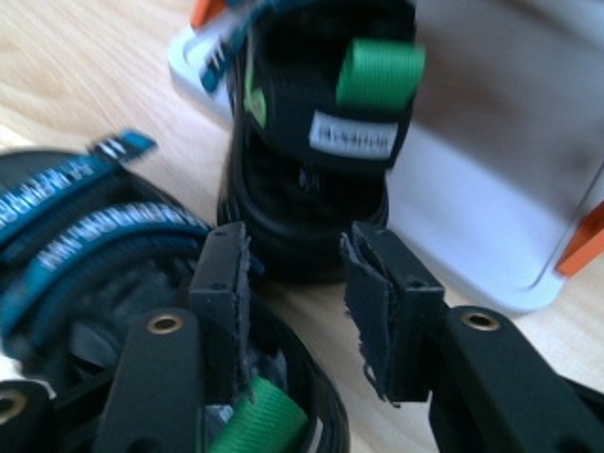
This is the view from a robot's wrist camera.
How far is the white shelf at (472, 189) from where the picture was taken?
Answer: Looks like 21.8 cm.
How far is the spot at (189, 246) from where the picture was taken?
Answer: Looks like 12.4 cm.
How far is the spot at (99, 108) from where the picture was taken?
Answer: Looks like 22.2 cm.
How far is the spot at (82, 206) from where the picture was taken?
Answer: Looks like 13.5 cm.
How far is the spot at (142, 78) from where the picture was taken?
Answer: Looks like 23.5 cm.
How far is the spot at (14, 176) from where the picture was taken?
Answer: Looks like 14.5 cm.
